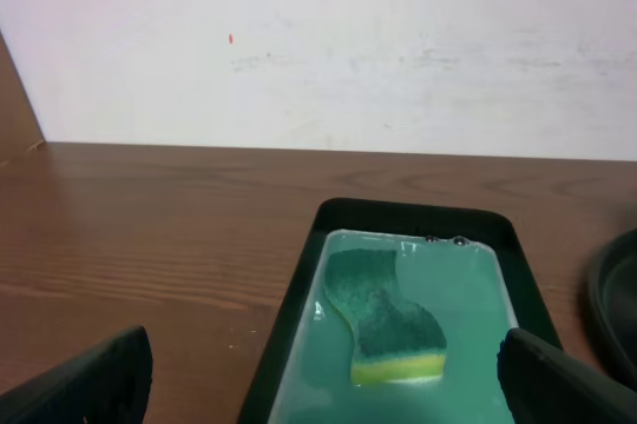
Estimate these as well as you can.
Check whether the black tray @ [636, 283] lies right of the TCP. yes
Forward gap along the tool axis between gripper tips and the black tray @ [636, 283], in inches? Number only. 8.2
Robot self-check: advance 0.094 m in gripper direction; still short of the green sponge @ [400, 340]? yes
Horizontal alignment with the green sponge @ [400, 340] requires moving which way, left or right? right
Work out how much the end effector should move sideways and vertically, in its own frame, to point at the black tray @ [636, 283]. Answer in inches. 11.0 to the right / 5.3 down
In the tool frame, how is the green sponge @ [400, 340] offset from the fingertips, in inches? 2.2 to the right / 5.6 down / 5.8 forward
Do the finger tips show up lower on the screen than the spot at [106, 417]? no
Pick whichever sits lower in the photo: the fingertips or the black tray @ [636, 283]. the fingertips
